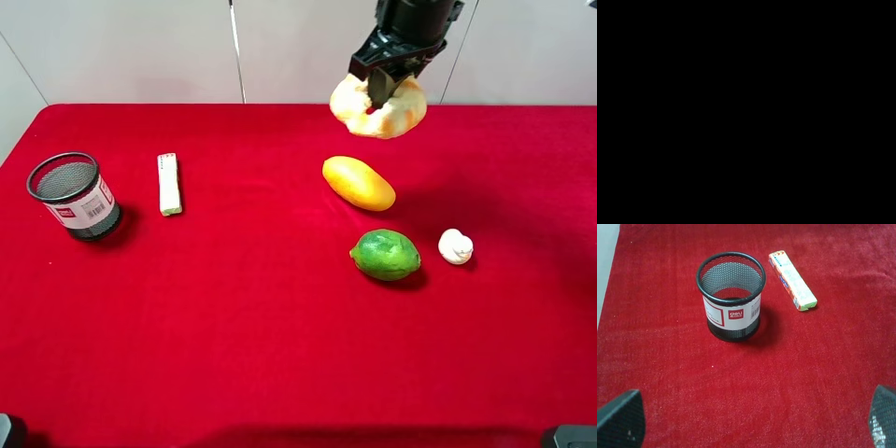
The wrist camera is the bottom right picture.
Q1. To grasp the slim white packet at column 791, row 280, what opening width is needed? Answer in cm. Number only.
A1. 3.4

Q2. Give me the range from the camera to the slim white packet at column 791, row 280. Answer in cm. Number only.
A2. 41.0

